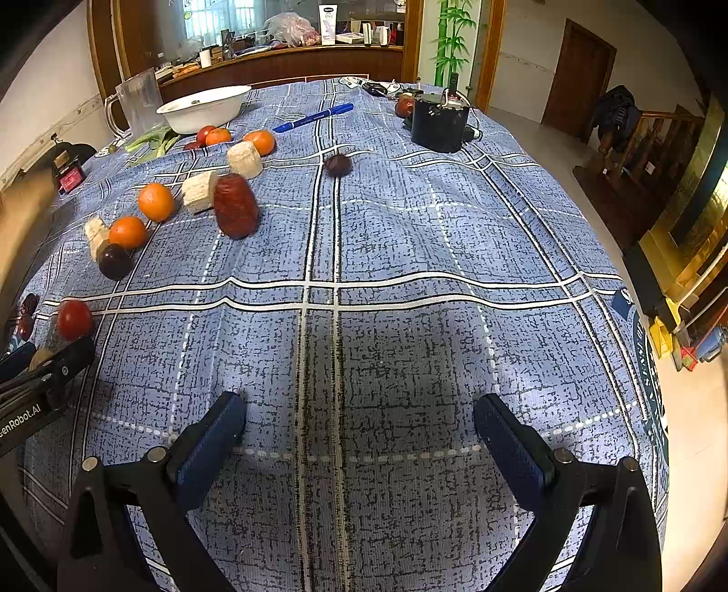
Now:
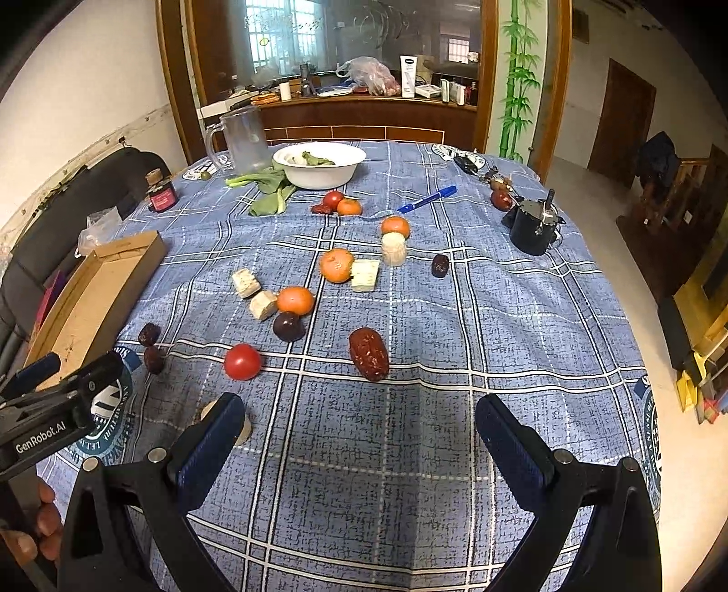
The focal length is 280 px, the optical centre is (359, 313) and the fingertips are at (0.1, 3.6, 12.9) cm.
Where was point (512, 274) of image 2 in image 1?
[404, 168]
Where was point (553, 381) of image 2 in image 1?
[460, 288]
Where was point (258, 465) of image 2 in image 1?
[73, 423]
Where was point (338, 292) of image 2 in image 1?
[177, 217]
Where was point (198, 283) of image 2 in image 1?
[68, 244]
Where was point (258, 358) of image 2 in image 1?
[86, 303]
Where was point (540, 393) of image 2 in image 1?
[434, 308]
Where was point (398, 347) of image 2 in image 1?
[218, 263]
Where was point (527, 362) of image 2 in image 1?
[409, 261]
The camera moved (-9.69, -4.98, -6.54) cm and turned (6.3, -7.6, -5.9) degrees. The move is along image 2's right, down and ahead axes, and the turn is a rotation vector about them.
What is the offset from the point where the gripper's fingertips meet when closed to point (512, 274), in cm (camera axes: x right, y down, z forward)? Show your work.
In image 1: (404, 168)
Lens distortion: too large to triangulate
Depth ≈ 27.5 cm
Right of the camera ≈ 16.9 cm
Down from the camera ≈ -4.4 cm
Offset = (right, down, depth) - fingertips = (16.9, -4.4, 27.5) - (0.1, 3.6, 12.9) = (16.8, -8.0, 14.6) cm
Between the fingers? no
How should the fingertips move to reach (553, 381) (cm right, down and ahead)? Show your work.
In image 1: (460, 288)
Lens distortion: too large to triangulate
Depth ≈ 19.1 cm
Right of the camera ≈ 16.5 cm
Down from the camera ≈ 5.8 cm
Offset = (right, down, depth) - fingertips = (16.5, 5.8, 19.1) - (0.1, 3.6, 12.9) = (16.4, 2.2, 6.2) cm
Between the fingers? no
